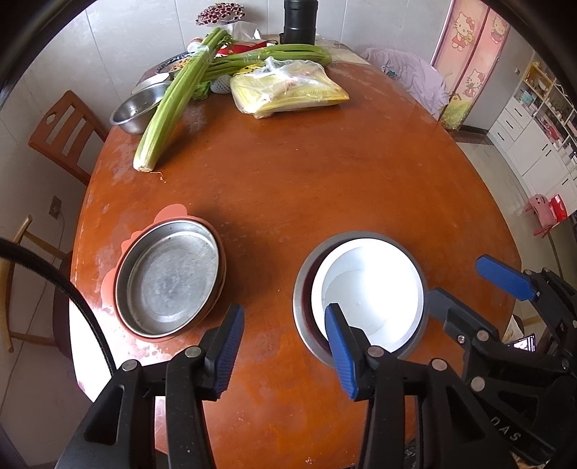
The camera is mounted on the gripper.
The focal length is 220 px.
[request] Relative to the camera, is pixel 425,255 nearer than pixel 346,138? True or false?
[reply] true
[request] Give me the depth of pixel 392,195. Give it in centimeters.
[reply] 29.8 centimetres.
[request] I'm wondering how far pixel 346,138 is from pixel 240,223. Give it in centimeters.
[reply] approx 24.2 centimetres
